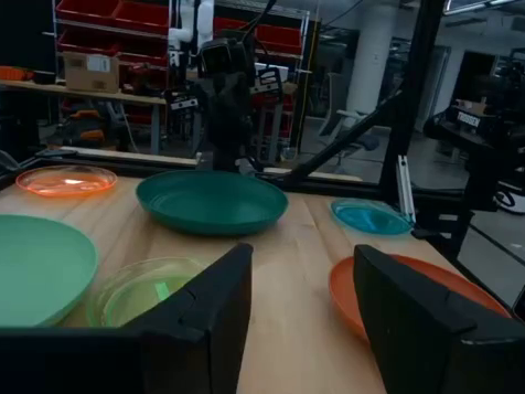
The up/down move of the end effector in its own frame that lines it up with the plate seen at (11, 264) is 6 in down.
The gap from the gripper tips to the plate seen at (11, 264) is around 17 in.
